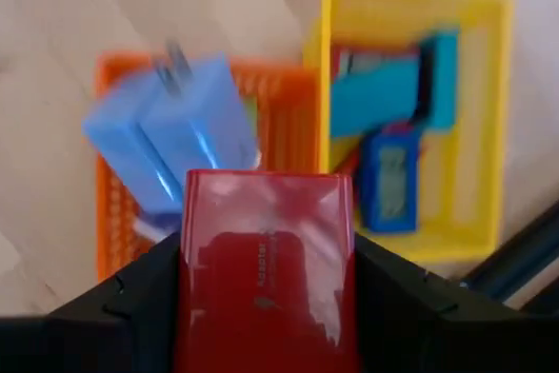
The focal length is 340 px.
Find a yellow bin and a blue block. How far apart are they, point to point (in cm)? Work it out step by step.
Yellow bin: pixel (456, 236), depth ~ 21.2 cm
Blue block: pixel (374, 95), depth ~ 20.6 cm
Difference across the image ~ 10.2 cm
Depth difference = 21.2 - 20.6 = 0.6 cm
Distance = sqrt(difference across the image**2 + depth difference**2) = sqrt(10.2**2 + 0.6**2) = 10.2 cm
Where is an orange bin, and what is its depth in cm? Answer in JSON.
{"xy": [282, 85], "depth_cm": 18.6}
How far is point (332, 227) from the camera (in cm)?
8.7
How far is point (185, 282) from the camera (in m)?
0.084
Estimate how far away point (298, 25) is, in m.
0.230
